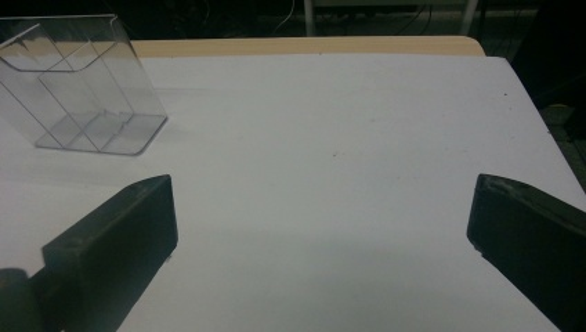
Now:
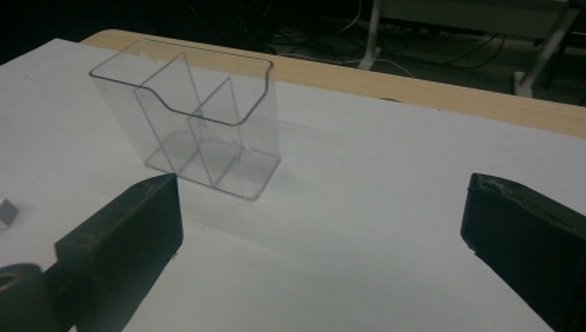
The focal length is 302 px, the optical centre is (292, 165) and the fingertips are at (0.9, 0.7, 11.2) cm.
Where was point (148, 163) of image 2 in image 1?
[38, 145]
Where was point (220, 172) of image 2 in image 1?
[106, 139]
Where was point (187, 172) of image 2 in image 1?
[75, 144]
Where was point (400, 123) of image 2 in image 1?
[283, 71]
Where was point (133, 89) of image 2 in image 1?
out of view
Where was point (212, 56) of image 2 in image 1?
[68, 23]
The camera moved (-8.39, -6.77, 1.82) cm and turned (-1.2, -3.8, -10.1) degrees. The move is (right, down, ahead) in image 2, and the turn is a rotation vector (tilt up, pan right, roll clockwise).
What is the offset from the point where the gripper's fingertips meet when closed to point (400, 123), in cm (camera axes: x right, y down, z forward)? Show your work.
Match in image 1: (283, 71)
Lens distortion: small
With the camera's turn undone = (283, 71) rotated by (1.2, 3.8, 10.1) degrees = (320, 65)
Parallax in x = 320 - 400 = -80 px
Pixels from centre = 320 - 292 = 28 px
Depth = (focal length × move right - pixels from centre × move ahead) / parallax = (302 × (-8.39) - 28 × 1.82) / (-80) = (-2533.78 - 50.96) / (-80) = -2584.74 / (-80) = 32.3 cm
Right of the camera = (x - centre x) × depth / focal length = (400 - 292) × 32.3 / 302 = 11.6 cm
Down from the camera = (y - centre y) × depth / focal length = (123 - 165) × 32.3 / 302 = -4.5 cm
From the fingertips = (right, down, depth) - fingertips = (11.6, -4.5, 32.3) - (0.9, 0.7, 11.2) = (10.7, -5.2, 21.1) cm
If I closed now, would that point be between the fingertips? no
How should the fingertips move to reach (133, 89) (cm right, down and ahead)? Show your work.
Match in image 1: out of view, so can't triangulate
Estimated depth ≈ 21.4 cm
Right of the camera ≈ -11.4 cm
Down from the camera ≈ -5.5 cm
From the fingertips = (right, down, depth) - fingertips = (-11.4, -5.5, 21.4) - (0.9, 0.7, 11.2) = (-12.3, -6.2, 10.2) cm
If I closed now, would that point be between the fingertips? no
